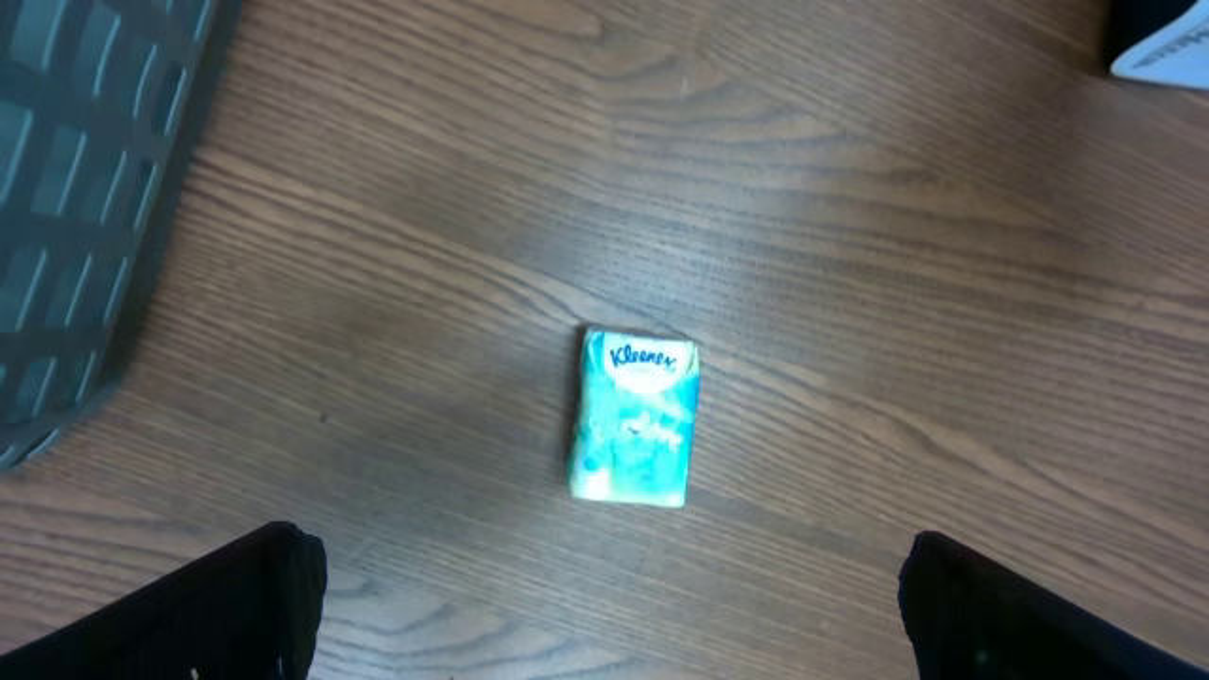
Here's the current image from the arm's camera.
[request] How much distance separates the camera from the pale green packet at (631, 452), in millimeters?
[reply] roughly 269mm
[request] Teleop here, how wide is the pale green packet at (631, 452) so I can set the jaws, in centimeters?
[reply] roughly 5.0cm
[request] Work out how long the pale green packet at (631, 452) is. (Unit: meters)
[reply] roughly 0.074m
